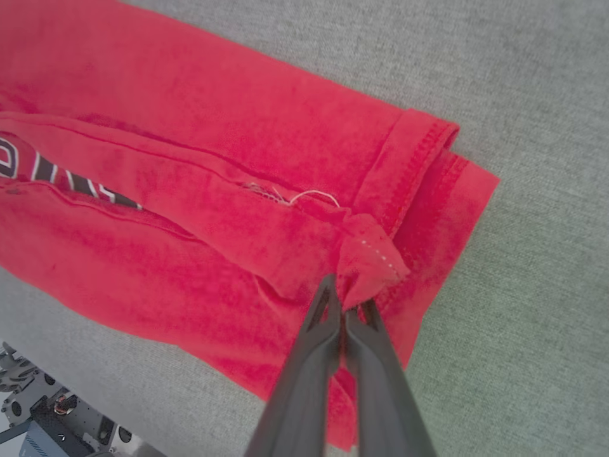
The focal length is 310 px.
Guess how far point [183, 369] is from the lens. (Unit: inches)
6.5 inches.
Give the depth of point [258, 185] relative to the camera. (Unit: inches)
4.9 inches.
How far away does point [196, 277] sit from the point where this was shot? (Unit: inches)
5.6 inches.
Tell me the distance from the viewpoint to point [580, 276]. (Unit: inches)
4.0 inches.
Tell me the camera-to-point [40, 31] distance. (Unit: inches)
6.5 inches.
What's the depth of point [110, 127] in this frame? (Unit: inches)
6.0 inches.
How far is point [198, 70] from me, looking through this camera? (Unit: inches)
5.4 inches.
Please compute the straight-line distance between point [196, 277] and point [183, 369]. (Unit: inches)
2.3 inches.
